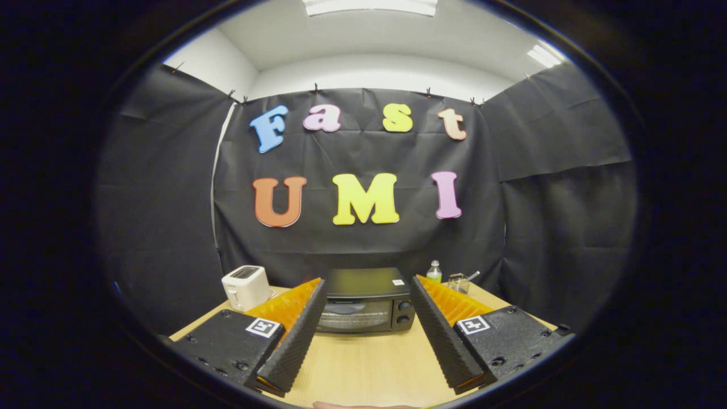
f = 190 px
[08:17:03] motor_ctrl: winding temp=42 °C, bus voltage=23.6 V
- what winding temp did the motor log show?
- 42 °c
- how about the closed toaster oven @ column 366, row 300, is it farther than 90 cm from the camera
- no
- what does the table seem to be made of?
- it looks like light wood or a wood-look laminate.
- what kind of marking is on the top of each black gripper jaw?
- each one has a square black and white marker that looks like a fiducial tag.
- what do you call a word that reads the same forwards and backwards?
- a palindrome
- For this photo, is the surface at column 482, row 280 or the square fiducial marker @ column 264, row 327 closer to the camera? Answer in a sentence.
- The square fiducial marker @ column 264, row 327 sits closer.
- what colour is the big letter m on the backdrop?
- the m is yellow.
